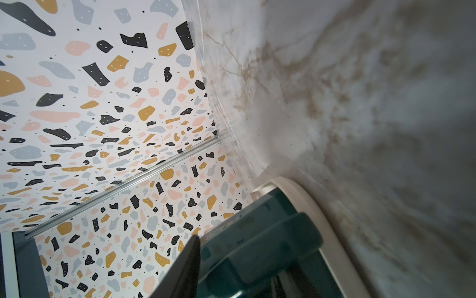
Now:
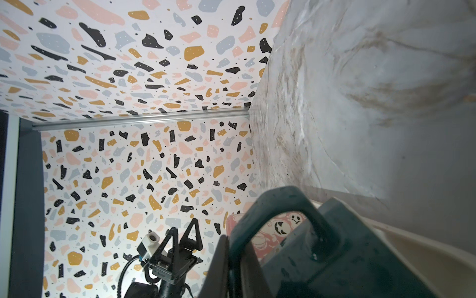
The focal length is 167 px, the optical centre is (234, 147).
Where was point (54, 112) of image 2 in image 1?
[43, 212]
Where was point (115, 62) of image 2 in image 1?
[84, 146]
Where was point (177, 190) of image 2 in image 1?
[179, 237]
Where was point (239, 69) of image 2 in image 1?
[191, 109]
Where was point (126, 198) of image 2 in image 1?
[133, 267]
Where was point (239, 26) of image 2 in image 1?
[173, 80]
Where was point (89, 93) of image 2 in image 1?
[70, 181]
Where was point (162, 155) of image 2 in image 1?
[155, 209]
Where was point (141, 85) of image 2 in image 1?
[114, 155]
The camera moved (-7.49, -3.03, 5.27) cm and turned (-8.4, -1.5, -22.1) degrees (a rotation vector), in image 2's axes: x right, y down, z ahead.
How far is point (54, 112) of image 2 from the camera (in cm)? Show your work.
Same point in image 1: (43, 212)
Lens distortion: small
Corrected for the turn = (43, 212) rotated by (8.4, 1.5, 22.1) degrees = (50, 113)
Disparity in x = 50 - 54 = -4 px, too small to triangulate
Depth ≈ 65.8 cm
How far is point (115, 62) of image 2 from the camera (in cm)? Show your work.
Same point in image 1: (84, 146)
Lens distortion: small, but non-square pixels can throw off triangulation
Depth ≈ 42.2 cm
